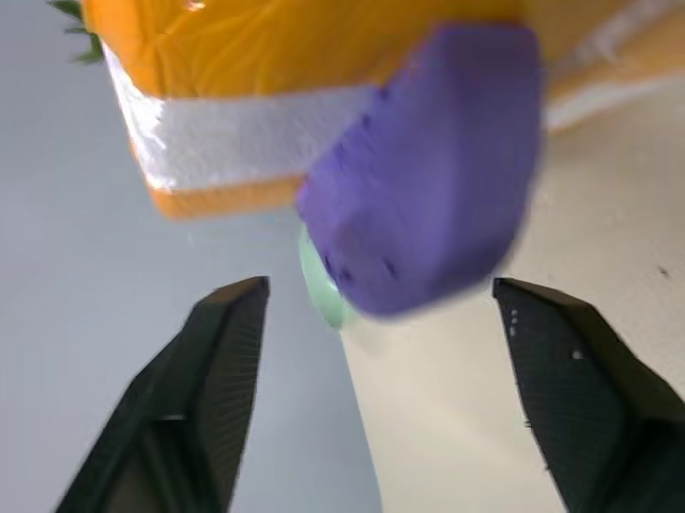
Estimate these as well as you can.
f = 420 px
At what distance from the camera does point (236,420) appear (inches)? 3.1 in
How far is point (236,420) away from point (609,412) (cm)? 6.3 cm
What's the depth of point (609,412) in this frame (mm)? 64 mm
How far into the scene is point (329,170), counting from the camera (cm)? 10.4 cm
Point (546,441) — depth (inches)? 3.2 in
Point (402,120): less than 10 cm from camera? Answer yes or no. Yes
